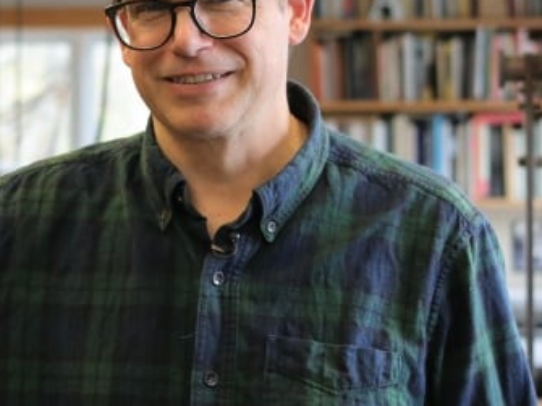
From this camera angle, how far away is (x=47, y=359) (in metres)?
1.22

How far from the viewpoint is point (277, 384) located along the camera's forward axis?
1.17 m

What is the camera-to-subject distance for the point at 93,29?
622cm

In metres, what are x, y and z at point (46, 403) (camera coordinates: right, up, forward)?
(-0.19, -0.17, 1.21)

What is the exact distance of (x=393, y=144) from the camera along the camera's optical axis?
5.94 m

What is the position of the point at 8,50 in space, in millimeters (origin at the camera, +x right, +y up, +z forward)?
(-1199, 695, 6329)

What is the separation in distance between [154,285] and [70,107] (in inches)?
203

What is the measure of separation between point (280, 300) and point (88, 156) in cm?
25

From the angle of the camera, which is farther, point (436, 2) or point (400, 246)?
point (436, 2)

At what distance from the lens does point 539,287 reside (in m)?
6.05

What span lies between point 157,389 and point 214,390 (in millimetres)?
52

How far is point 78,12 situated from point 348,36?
1.20 metres

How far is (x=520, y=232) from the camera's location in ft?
20.0

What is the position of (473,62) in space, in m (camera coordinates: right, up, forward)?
(0.84, 0.59, 5.92)

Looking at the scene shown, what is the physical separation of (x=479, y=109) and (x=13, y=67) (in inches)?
82.3

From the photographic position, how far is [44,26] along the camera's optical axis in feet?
20.2

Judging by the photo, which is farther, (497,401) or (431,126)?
(431,126)

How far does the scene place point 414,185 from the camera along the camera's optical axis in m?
1.25

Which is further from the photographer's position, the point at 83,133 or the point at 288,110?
the point at 83,133

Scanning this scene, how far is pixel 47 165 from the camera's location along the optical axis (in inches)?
51.5

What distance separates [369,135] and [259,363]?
15.7 ft
